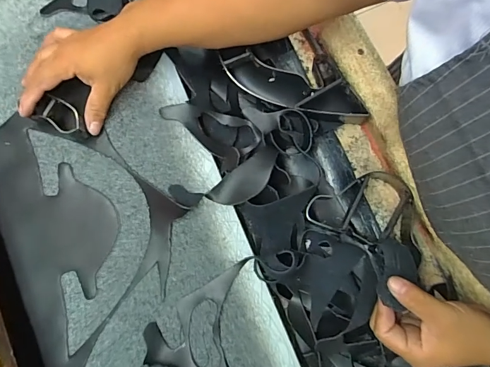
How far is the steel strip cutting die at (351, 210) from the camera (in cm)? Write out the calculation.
Edges: (309, 202), (413, 215)
Physical size ≈ 11.9 cm
Size in the image = √((413 - 309)² + (215 - 202)²) = 105 px
Focal length ≈ 370 px
Depth = focal length · physical size / size in the image = 370 · 11.9 / 105 = 41.9 cm
